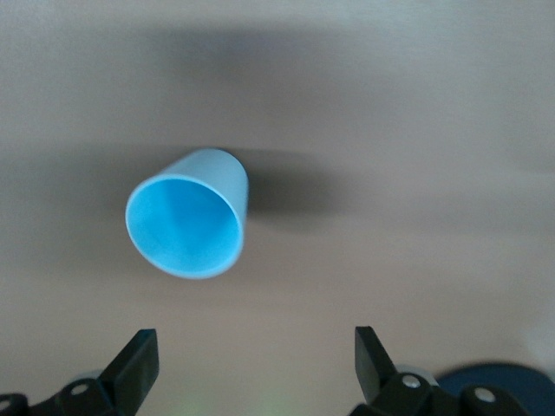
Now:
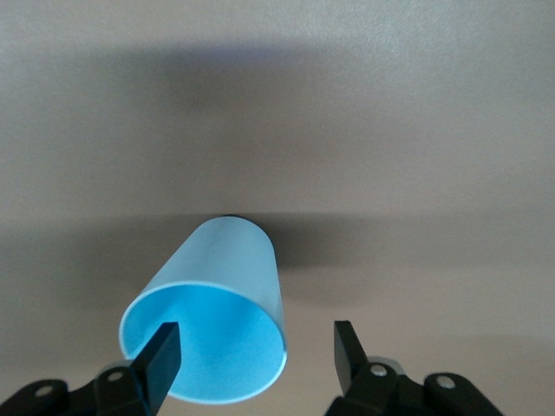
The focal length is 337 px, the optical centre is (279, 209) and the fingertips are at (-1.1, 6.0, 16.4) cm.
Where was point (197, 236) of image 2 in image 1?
[187, 157]
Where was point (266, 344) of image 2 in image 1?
[229, 233]
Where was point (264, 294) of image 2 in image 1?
[234, 197]
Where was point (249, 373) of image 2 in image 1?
[214, 253]
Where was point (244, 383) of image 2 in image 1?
[209, 260]
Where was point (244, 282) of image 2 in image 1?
[219, 184]
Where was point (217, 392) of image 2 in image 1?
[189, 265]
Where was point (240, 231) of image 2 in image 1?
[222, 158]
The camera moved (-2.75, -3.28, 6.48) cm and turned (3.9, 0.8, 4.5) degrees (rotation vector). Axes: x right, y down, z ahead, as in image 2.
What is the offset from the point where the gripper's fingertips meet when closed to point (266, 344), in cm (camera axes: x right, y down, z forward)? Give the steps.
Same point in image 1: (229, 233)
Lens distortion: small
Corrected for the turn = (229, 233) rotated by (-3.9, -0.8, -4.5) degrees = (227, 260)
Parallax in y = 260 - 344 = -84 px
Pixels from centre = 260 - 209 = 51 px
Depth = (focal length * move down - pixels from centre * move ahead) / parallax = (337 * (-3.28) - 51 * 6.48) / (-84) = (-1105.36 - 330.48) / (-84) = -1435.84 / (-84) = 17.1 cm
Right of the camera = (x - centre x) * depth / focal length = (266 - 279) * 17.1 / 337 = -0.7 cm
Down from the camera = (y - centre y) * depth / focal length = (344 - 209) * 17.1 / 337 = 6.9 cm
From the fingertips = (right, down, depth) - fingertips = (-0.7, 6.9, 17.1) - (-1.1, 6.0, 16.4) = (0.4, 0.9, 0.7) cm
Between the fingers? maybe
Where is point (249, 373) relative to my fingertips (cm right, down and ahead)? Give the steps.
Same point in image 1: (214, 253)
Lens distortion: small
Corrected for the turn = (214, 253) rotated by (-3.9, -0.8, -4.5) degrees = (213, 282)
Parallax in y = 282 - 373 = -91 px
Pixels from centre = 282 - 209 = 73 px
Depth = (focal length * move down - pixels from centre * move ahead) / parallax = (337 * (-3.28) - 73 * 6.48) / (-91) = (-1105.36 - 473.04) / (-91) = -1578.4 / (-91) = 17.3 cm
Right of the camera = (x - centre x) * depth / focal length = (249 - 279) * 17.3 / 337 = -1.5 cm
Down from the camera = (y - centre y) * depth / focal length = (373 - 209) * 17.3 / 337 = 8.4 cm
From the fingertips = (right, down, depth) - fingertips = (-1.5, 8.4, 17.3) - (-1.1, 6.0, 16.4) = (-0.4, 2.4, 0.9) cm
Between the fingers? no
